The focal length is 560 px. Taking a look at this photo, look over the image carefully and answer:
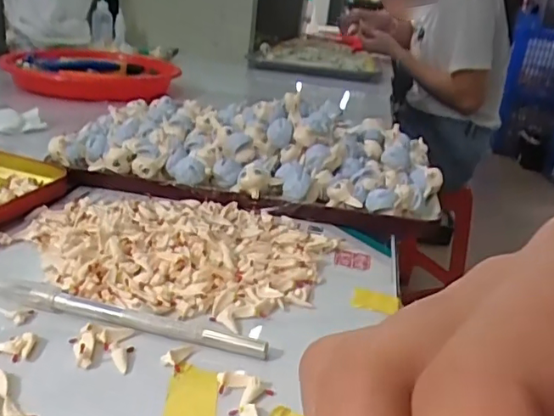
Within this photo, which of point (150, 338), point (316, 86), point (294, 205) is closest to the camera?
point (150, 338)

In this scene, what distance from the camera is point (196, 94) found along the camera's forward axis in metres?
0.77

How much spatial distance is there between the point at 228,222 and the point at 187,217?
3.0cm

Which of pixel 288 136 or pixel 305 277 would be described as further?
pixel 288 136

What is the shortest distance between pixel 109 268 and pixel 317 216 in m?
0.15

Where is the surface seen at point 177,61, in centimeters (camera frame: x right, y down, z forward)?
(-18.7, -27.6, 104.6)

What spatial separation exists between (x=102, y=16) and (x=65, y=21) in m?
0.28

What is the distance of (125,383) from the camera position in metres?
0.23

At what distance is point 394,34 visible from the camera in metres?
1.52

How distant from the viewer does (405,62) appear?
150.5 cm

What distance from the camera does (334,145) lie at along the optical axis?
43.4 cm

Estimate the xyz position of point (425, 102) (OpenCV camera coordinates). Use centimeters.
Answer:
(37.1, -26.4, 138.7)

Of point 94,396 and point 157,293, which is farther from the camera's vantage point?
point 157,293

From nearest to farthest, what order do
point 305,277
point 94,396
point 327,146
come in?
point 94,396 < point 305,277 < point 327,146

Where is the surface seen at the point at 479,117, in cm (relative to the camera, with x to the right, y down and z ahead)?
(49.4, -22.0, 135.2)

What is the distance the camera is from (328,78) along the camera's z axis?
0.98 meters

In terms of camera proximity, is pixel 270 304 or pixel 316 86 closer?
pixel 270 304

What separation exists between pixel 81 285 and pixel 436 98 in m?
1.23

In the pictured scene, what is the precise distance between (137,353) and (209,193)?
171mm

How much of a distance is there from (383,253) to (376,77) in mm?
736

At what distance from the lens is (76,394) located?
0.22 metres

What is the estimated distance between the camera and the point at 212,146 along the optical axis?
0.44 m

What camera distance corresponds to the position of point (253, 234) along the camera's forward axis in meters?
0.35
